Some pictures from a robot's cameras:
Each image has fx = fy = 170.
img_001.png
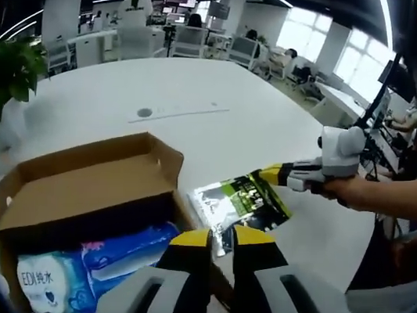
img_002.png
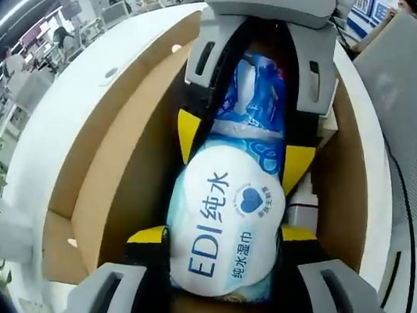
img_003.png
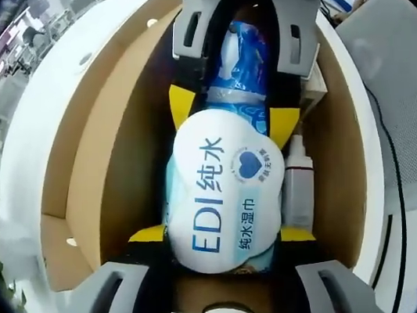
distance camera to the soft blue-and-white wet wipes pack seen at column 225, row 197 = 9.8 centimeters
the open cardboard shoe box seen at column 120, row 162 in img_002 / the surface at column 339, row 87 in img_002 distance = 20.1 centimeters
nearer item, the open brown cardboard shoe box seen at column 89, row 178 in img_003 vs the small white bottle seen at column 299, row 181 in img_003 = the open brown cardboard shoe box
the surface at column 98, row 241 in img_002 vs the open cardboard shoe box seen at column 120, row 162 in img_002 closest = the surface at column 98, row 241 in img_002
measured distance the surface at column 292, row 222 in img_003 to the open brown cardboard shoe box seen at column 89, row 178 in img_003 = 16.4 centimeters
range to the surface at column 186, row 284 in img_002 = 8.7 centimeters
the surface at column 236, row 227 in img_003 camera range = 9.4 centimeters
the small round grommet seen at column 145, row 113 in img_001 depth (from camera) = 40.0 centimeters
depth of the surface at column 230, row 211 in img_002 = 10.1 centimeters
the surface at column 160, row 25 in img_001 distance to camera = 362.1 centimeters
